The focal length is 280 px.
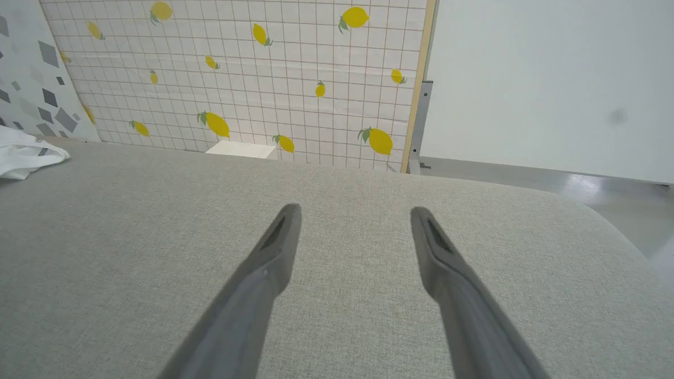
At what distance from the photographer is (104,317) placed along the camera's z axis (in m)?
0.23

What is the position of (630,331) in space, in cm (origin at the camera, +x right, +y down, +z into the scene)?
(27.2, 13.2, 23.5)

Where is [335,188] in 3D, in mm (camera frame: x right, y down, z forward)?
(-2, -1, 400)

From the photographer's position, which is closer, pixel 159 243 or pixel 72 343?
pixel 72 343

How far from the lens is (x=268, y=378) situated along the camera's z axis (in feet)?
0.65

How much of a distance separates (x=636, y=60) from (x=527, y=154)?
16.96 inches

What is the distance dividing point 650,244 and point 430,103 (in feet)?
2.88

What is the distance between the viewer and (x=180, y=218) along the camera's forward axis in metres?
0.33

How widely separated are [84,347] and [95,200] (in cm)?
21.7

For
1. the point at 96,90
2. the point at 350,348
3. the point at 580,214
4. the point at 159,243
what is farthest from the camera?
the point at 96,90

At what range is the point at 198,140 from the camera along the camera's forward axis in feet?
3.54

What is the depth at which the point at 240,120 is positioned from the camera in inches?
39.21

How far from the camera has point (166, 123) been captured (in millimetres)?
1064

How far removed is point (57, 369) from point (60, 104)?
136.4 cm

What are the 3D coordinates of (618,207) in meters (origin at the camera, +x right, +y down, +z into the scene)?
(1.101, 0.070, 1.017)

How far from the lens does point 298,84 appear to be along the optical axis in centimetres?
88.5

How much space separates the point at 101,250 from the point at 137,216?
0.182ft

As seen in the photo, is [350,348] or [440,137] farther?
[440,137]

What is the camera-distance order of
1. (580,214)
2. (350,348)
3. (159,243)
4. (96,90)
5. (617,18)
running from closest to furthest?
(350,348) → (159,243) → (580,214) → (617,18) → (96,90)

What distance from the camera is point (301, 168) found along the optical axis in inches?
17.68

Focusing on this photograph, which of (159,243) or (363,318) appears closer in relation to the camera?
(363,318)

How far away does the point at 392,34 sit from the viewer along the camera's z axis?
29.93 inches

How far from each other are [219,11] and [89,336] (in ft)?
2.91
